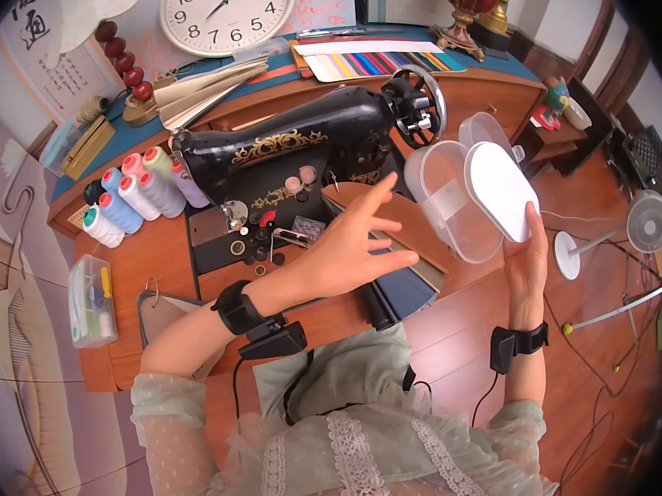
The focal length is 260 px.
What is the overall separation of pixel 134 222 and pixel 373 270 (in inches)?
17.84

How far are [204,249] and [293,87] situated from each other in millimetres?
340

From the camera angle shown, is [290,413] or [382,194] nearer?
[382,194]

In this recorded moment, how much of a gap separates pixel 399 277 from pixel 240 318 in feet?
0.676

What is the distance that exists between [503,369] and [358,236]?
27.5 cm

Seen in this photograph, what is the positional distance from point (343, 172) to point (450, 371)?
3.431 feet

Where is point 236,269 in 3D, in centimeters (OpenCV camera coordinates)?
(-15.1, 3.5, 38.9)

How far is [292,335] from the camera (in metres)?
0.232

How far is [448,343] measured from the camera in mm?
1096

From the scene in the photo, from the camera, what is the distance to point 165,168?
0.358 m

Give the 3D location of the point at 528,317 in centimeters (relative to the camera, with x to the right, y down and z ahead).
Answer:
(25.3, 8.5, 24.2)

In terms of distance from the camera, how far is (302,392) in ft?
1.524

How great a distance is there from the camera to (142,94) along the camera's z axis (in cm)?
36.2

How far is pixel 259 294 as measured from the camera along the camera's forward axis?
0.212m

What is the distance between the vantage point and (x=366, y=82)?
396 mm

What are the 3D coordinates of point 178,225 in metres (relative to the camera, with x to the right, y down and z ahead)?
(-0.283, -0.045, 0.411)

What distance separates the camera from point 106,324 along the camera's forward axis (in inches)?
12.26

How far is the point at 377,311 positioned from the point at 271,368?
365 mm

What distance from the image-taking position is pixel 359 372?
0.485m
